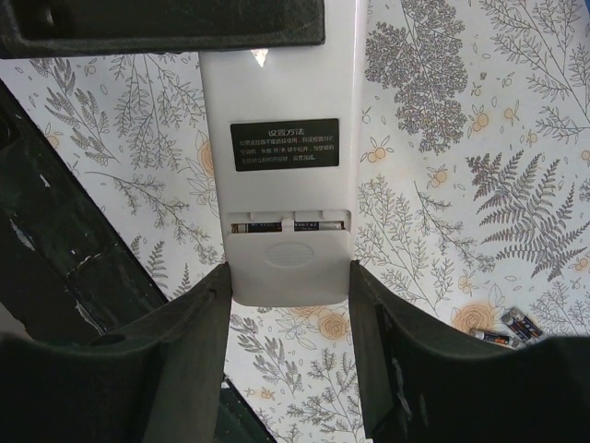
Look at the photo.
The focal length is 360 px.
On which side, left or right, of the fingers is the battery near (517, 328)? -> right
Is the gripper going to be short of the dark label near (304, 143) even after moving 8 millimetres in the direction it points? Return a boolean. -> true
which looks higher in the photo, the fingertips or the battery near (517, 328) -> the fingertips
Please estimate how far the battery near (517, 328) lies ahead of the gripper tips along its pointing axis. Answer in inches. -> 2.8 inches
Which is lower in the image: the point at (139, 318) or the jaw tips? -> the point at (139, 318)
